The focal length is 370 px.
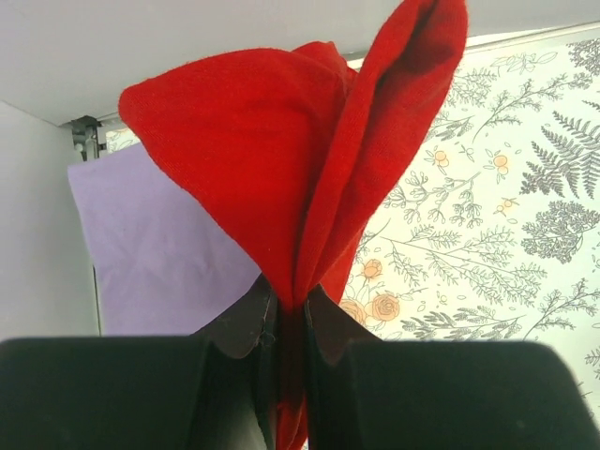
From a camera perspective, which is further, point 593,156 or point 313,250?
point 593,156

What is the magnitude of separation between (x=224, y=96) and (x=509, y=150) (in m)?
0.334

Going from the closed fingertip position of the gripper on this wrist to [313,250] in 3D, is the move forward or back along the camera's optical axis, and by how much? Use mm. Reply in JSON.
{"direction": "back", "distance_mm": 34}

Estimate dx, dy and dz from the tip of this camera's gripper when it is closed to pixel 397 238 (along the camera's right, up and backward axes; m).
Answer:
(0.107, 0.008, -0.219)

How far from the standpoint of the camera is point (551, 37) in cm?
36.7

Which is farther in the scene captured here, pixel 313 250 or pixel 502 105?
pixel 502 105

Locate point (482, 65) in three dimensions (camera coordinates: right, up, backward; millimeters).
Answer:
(195, 167, -373)

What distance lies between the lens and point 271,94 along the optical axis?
13.1 centimetres

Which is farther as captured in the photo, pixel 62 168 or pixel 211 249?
pixel 62 168

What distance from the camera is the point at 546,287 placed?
1.131ft

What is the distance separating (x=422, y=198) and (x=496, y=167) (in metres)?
0.078

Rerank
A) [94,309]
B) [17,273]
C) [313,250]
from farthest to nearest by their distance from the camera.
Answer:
1. [94,309]
2. [17,273]
3. [313,250]

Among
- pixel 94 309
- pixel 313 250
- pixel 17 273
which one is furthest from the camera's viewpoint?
pixel 94 309

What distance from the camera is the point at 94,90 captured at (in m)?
0.387

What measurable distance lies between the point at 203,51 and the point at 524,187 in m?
0.338

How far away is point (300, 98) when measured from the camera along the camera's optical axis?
0.132 m

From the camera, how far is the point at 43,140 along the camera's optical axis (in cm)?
41.6

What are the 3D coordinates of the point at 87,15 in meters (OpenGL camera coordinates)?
(-0.156, 0.162, -0.276)

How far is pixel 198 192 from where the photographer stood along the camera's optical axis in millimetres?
121

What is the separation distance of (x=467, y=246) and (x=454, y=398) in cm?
36.4

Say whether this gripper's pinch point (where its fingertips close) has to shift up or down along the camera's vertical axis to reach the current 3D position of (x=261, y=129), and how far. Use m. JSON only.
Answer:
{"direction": "up", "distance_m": 0.053}

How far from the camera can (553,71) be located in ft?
1.189

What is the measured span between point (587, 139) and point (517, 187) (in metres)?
0.080

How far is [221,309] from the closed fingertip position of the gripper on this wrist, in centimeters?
22.8

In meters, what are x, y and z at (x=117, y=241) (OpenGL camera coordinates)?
(-0.182, -0.014, -0.381)

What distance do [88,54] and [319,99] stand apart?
29.1 cm

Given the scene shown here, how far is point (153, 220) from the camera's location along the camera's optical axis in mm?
379
